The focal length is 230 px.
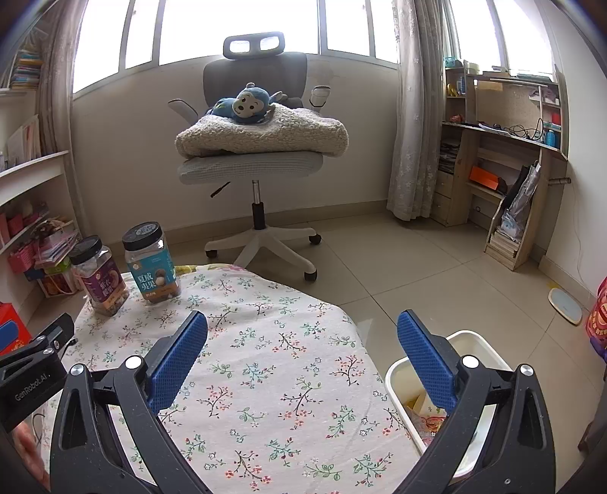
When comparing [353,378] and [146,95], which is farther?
[146,95]

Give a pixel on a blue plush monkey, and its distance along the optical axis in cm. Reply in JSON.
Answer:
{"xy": [244, 104], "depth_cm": 61.5}

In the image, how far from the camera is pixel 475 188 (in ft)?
4.118

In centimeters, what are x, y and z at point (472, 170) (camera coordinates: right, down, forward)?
(117.8, -54.5, 124.8)

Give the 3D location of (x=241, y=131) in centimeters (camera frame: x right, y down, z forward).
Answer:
(-18.1, -34.2, 60.8)

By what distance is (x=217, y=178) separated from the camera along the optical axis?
0.647 m

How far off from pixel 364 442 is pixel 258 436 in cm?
13.2

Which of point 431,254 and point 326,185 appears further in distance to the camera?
point 326,185

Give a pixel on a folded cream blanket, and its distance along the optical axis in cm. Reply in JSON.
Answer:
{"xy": [265, 133], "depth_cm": 61.1}

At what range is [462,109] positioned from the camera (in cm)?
122.8

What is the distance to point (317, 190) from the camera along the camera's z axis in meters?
1.428

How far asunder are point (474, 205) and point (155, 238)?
196.8 cm

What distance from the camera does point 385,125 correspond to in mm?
1349

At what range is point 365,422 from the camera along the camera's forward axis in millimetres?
235

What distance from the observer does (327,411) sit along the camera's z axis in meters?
0.255

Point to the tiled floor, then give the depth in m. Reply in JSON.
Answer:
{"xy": [398, 273], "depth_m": 0.977}

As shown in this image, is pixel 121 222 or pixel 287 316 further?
pixel 121 222

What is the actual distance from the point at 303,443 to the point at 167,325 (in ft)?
1.067

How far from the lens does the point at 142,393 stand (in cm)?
4.9

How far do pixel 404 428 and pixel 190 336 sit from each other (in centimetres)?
29.8

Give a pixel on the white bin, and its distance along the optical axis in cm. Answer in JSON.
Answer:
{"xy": [478, 341], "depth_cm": 32.2}
